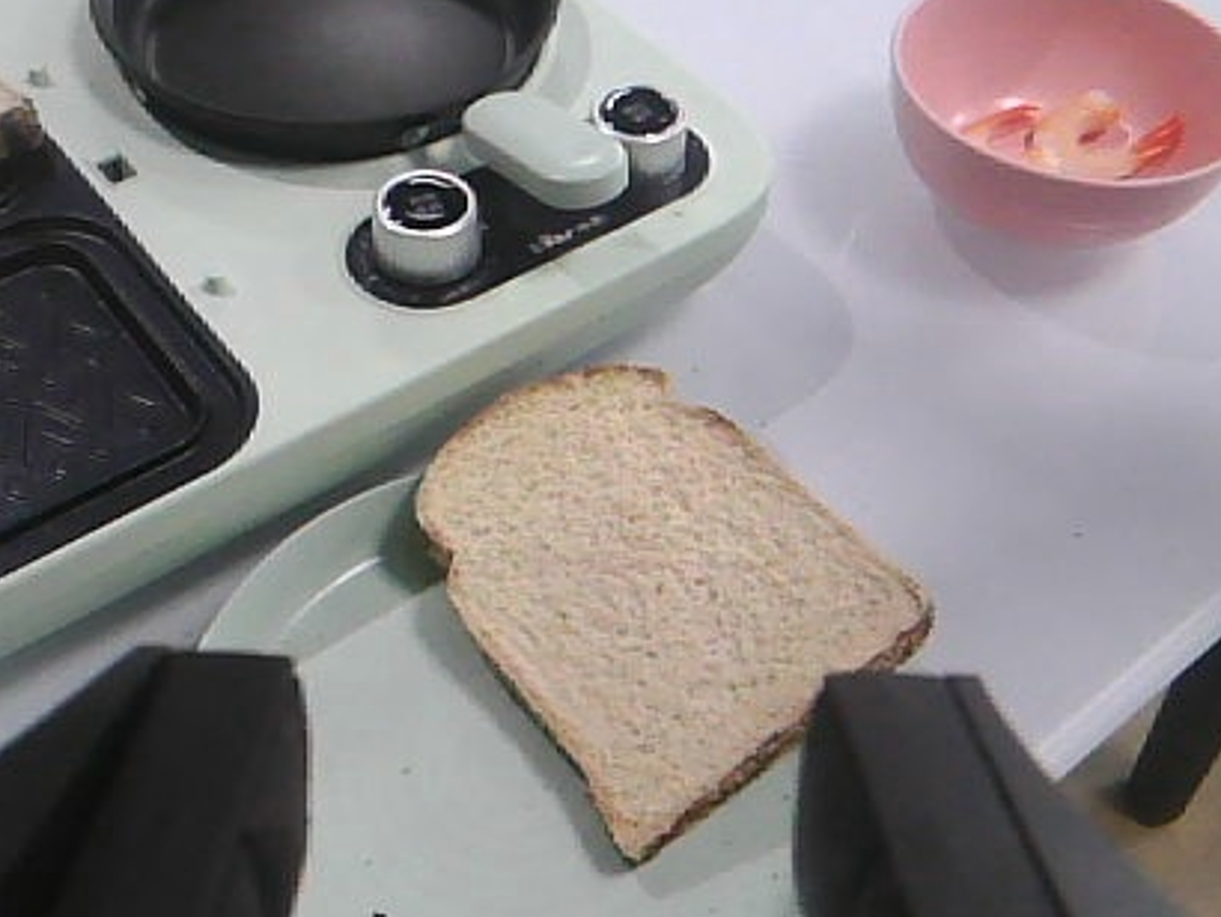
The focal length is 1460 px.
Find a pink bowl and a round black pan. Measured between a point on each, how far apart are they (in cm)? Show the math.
Pink bowl: at (1046, 37), depth: about 59.4 cm
Round black pan: at (299, 7), depth: about 55.6 cm
Difference across the image: about 29.6 cm
Depth difference = 59.4 - 55.6 = 3.8 cm
Total distance = sqrt(difference across the image^2 + depth difference^2) = sqrt(29.6^2 + 3.8^2) = 29.8 cm
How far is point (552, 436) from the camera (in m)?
0.446
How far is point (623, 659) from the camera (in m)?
0.409
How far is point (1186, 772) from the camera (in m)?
1.197
